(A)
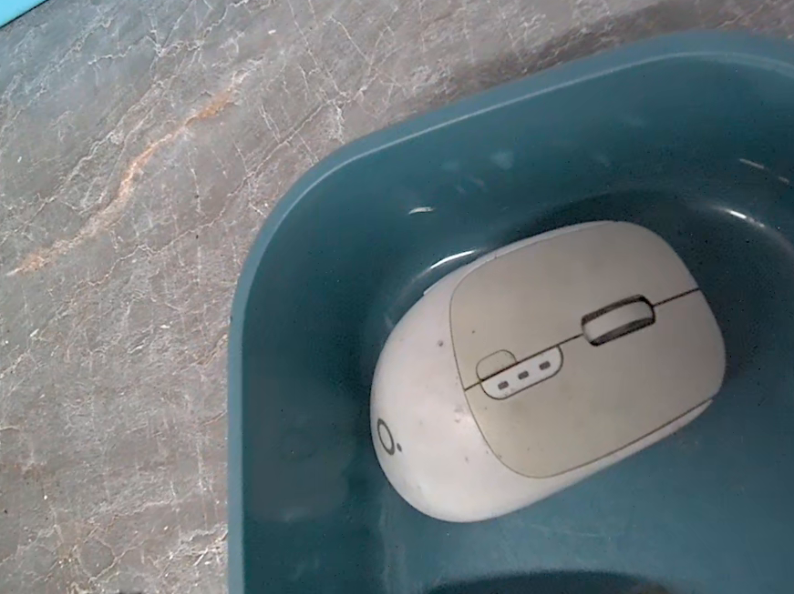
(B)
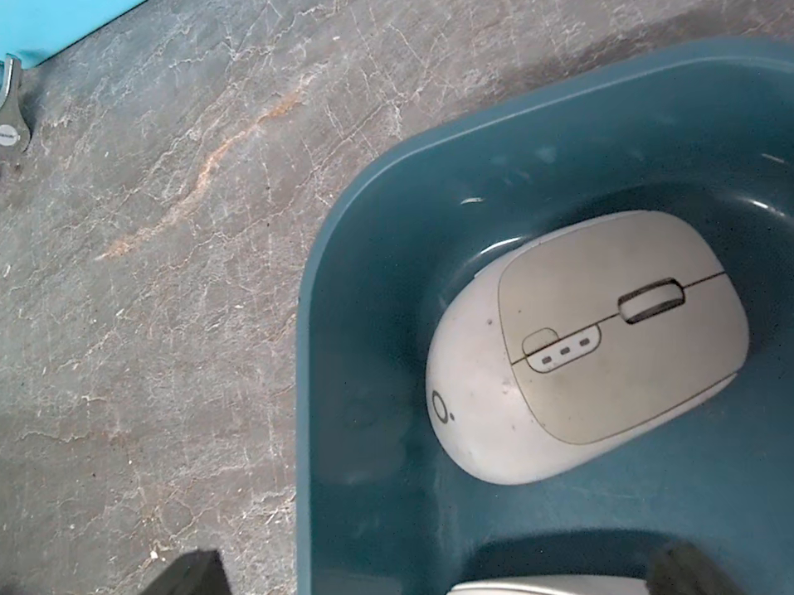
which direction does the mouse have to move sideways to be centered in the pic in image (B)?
left

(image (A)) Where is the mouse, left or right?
right

